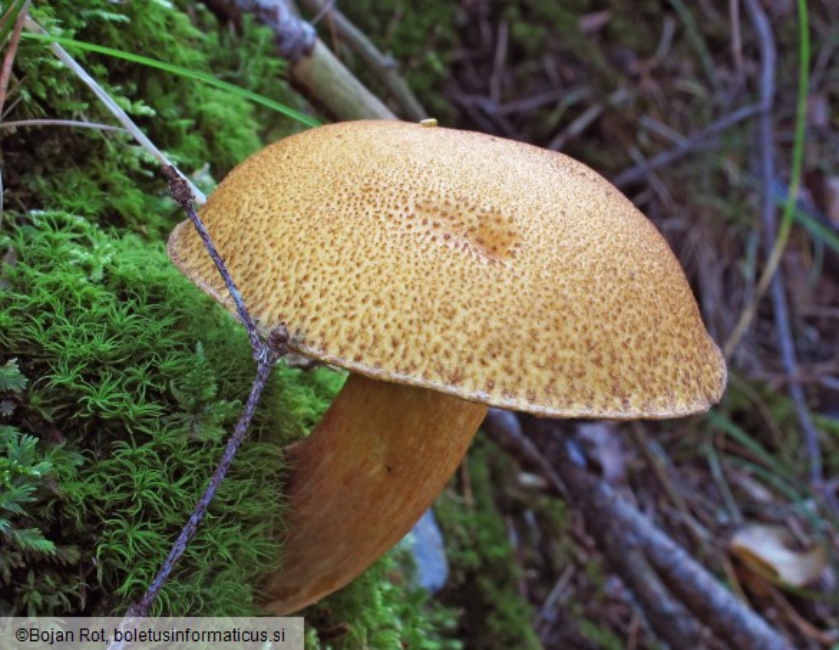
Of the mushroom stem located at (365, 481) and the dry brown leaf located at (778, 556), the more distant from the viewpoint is the dry brown leaf.
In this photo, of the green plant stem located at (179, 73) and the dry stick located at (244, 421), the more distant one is the green plant stem.
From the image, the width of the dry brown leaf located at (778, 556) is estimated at 1.5cm.
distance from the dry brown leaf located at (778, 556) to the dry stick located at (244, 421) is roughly 21.8cm
